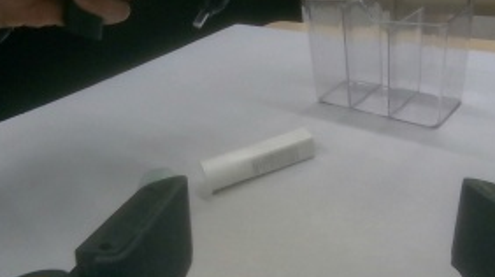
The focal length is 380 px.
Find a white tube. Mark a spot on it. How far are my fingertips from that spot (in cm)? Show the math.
Where the fingertips would meet: pixel (317, 195), depth ≈ 11.2 cm
White tube: pixel (258, 163), depth ≈ 28.9 cm
Ahead = object depth - fingertip depth = 28.9 - 11.2 = 17.7 cm
Right of the fingertips ≈ -3.0 cm
Down from the fingertips ≈ -1.4 cm
Distance = √(ahead² + right² + down²) = √(17.7² + (-3.0)² + (-1.4)²) = 18.0 cm
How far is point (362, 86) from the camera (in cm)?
33.9
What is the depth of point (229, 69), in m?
0.50
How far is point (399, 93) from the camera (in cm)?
31.9
